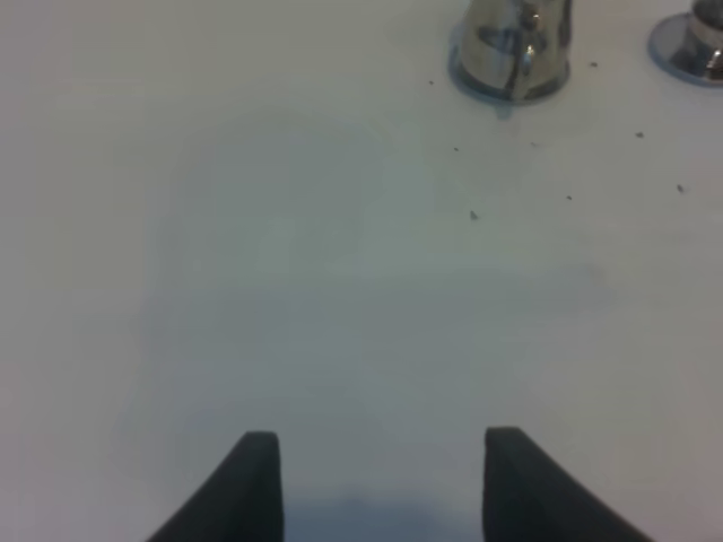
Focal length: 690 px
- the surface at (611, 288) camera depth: 43.0cm
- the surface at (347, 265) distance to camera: 44.1cm
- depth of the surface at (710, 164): 49.1cm
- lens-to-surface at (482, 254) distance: 44.5cm
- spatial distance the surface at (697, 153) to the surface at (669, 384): 19.3cm
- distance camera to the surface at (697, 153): 49.7cm
